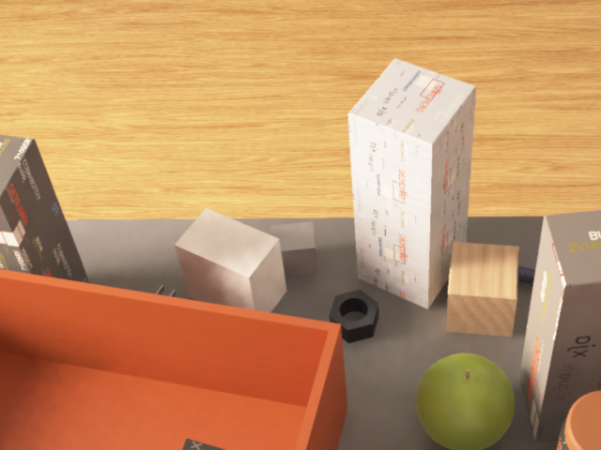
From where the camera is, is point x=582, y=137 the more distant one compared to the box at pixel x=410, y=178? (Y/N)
Y.
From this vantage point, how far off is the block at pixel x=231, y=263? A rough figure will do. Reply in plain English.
The camera sees the block at pixel x=231, y=263 at a depth of 0.9 m.
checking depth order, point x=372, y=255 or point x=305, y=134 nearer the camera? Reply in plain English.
In the depth comparison of point x=372, y=255 and point x=305, y=134, the closer one is point x=372, y=255.
